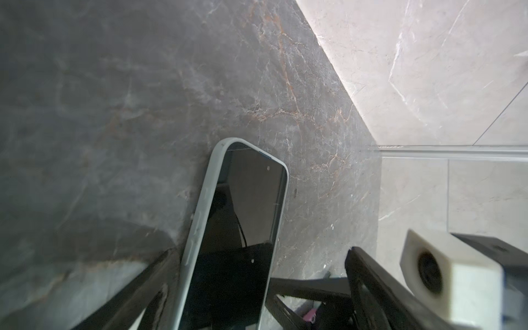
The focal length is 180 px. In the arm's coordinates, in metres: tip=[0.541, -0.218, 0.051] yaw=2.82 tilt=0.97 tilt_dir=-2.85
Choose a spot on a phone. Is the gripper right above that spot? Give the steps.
Phone: pixel (236, 243)
Where the gripper would land: (227, 247)
Error right in the picture ≈ 0.007 m
Error up in the picture ≈ 0.000 m
Picture right, in the arm's axes = (cos(yaw), sin(yaw)) = (cos(2.82), sin(2.82)) = (-0.949, 0.316)
Picture up, in the arm's axes = (-sin(yaw), cos(yaw)) = (-0.316, -0.949)
Move = error right × picture right + error up × picture up = 0.007 × (-0.949, 0.316) + 0.000 × (-0.316, -0.949) = (-0.007, 0.002) m
Target = tip + move = (0.541, -0.218) + (-0.007, 0.002) = (0.534, -0.216) m
Length of the move = √((-0.007)² + 0.002²) = 0.007 m
Lined up (within 0.02 m)? 0.007 < 0.02, so yes
